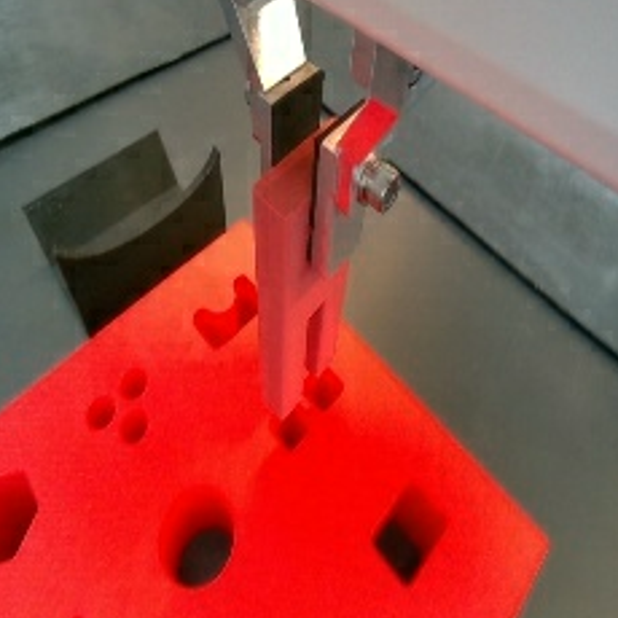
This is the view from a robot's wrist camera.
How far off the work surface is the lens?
0.252 m
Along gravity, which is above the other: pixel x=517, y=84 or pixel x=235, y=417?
pixel x=517, y=84
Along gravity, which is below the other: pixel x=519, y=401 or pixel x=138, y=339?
pixel x=519, y=401
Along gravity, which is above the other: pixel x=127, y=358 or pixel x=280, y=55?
pixel x=280, y=55
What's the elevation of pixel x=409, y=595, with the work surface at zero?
0.049 m
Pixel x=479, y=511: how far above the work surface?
0.049 m
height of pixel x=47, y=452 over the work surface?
0.050 m
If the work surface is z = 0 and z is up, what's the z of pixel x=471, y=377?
0.000 m
